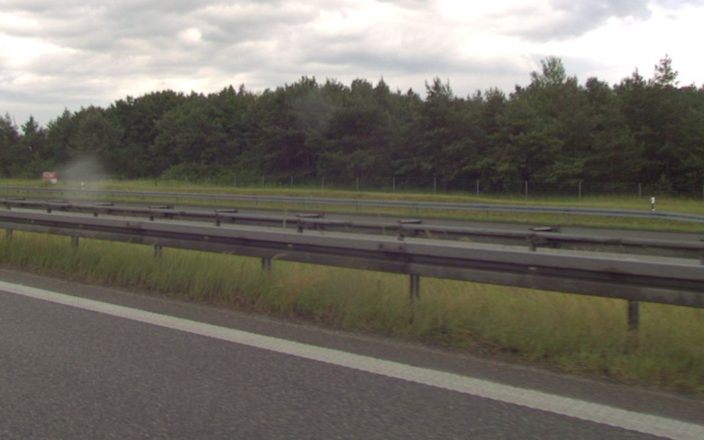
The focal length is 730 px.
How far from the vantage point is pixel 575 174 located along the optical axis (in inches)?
2010

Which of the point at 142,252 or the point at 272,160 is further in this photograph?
the point at 272,160

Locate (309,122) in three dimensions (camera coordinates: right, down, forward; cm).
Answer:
(-404, -889, 6794)

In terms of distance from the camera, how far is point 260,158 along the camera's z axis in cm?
7749

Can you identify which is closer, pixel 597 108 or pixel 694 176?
pixel 694 176

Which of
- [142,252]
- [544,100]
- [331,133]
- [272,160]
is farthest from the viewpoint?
[544,100]

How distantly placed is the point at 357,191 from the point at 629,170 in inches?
780

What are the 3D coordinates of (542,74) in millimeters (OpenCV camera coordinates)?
(18080, -13628, 71084)

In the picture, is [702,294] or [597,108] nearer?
[702,294]

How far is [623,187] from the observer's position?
165ft

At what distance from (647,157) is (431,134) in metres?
15.6

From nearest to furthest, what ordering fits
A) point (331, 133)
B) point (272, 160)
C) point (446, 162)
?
point (446, 162)
point (331, 133)
point (272, 160)

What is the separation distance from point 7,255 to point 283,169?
61.2m

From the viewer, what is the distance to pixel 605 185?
60576 mm

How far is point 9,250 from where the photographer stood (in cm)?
1079

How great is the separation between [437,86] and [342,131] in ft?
30.8

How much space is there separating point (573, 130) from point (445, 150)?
30.5ft

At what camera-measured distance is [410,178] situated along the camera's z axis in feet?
195

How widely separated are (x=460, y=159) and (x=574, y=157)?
822 cm

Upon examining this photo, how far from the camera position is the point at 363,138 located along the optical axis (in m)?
61.6

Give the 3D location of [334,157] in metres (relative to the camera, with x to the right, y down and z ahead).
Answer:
(-1.43, -4.87, 58.38)

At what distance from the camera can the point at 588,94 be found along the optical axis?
218ft

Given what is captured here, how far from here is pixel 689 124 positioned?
5116cm
